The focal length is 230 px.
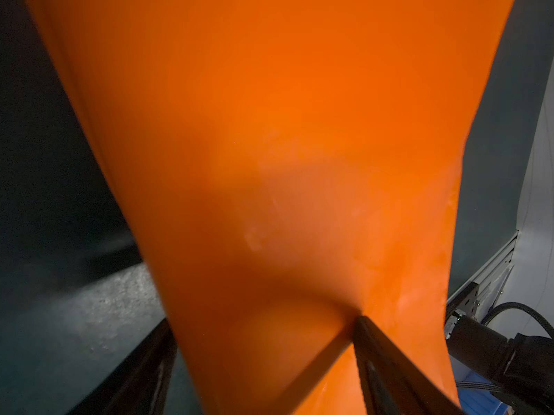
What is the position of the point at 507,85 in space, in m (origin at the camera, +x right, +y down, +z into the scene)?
(0.274, -0.136, 0.288)

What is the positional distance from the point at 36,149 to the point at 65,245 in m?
0.036

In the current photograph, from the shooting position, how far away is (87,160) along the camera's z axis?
8.9 cm

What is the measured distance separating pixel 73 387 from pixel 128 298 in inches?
1.83

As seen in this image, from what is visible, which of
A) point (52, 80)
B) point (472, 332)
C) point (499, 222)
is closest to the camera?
point (52, 80)

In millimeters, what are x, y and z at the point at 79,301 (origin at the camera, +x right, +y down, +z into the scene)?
(-88, 39, 100)

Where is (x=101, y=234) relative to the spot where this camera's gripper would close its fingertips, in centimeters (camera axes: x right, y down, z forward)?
(-7.1, -3.7, 0.3)

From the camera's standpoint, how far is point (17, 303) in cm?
8.8

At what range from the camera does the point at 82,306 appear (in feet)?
0.332

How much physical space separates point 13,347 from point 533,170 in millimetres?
670

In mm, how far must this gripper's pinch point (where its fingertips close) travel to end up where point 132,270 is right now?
68

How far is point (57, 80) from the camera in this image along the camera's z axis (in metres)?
0.079

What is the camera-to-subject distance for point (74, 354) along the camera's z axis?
4.10 inches

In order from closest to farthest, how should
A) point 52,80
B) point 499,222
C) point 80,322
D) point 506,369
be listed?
1. point 52,80
2. point 80,322
3. point 506,369
4. point 499,222

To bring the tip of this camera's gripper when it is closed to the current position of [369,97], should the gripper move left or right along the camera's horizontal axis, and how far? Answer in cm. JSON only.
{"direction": "right", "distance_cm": 3.1}

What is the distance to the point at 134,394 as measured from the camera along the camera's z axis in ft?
0.206

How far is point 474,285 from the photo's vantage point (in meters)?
0.403

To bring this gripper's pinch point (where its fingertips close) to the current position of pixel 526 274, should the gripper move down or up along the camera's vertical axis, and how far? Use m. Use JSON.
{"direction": "down", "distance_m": 0.083}

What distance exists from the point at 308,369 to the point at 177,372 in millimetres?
93

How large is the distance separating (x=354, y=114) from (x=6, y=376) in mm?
164

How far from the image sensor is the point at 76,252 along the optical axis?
0.311ft

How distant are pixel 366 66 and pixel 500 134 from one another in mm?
374

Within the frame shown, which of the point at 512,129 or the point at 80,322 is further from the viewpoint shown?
the point at 512,129

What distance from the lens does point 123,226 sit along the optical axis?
0.333 ft

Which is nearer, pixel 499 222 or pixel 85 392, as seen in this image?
pixel 85 392

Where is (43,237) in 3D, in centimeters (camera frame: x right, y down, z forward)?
(-9.3, 1.1, 8.8)
